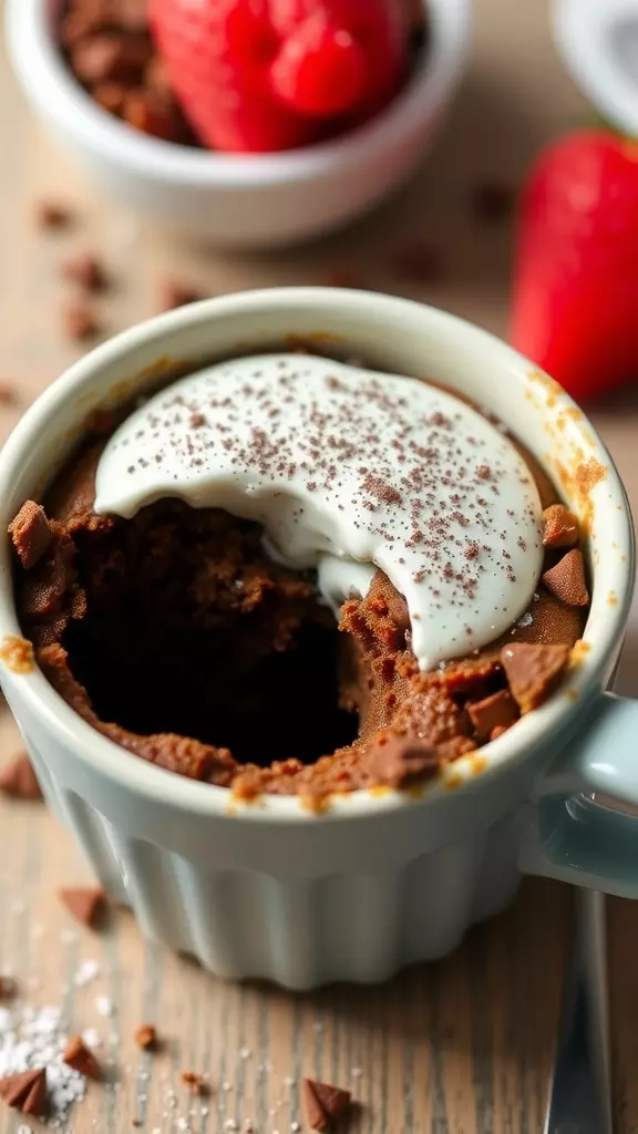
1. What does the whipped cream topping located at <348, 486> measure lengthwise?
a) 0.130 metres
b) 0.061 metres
b) 0.061 metres
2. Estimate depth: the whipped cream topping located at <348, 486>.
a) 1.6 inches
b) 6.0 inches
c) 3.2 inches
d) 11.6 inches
d) 11.6 inches
